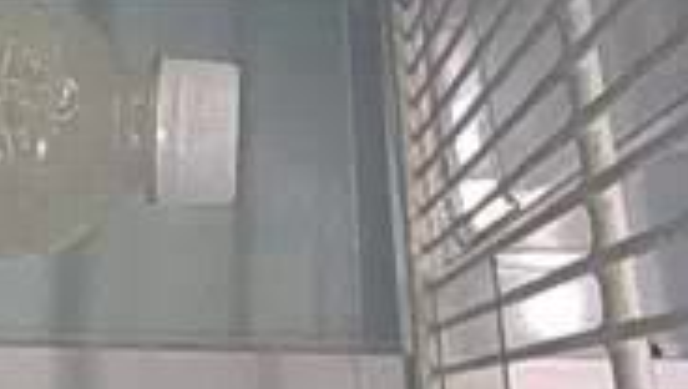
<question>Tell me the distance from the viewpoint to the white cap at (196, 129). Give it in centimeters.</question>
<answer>16</answer>
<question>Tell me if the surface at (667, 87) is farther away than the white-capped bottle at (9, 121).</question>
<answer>yes</answer>
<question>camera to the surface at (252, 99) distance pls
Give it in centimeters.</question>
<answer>40</answer>
